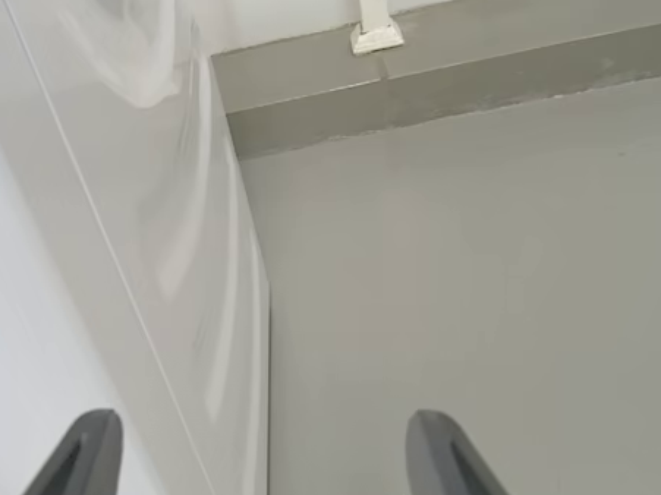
nearest to cam (the point at 531,155|the point at 219,300) ... The point at 219,300.
depth to the point at 153,368 ... 327 millimeters.
front-most of the point at 540,189, the point at 569,476 ... The point at 569,476.
distance camera to the point at 576,440 ... 579 millimeters.
distance the point at 569,476 to the point at 576,440 ... 38 millimeters.
the point at 368,435 camera range ... 618 millimeters.
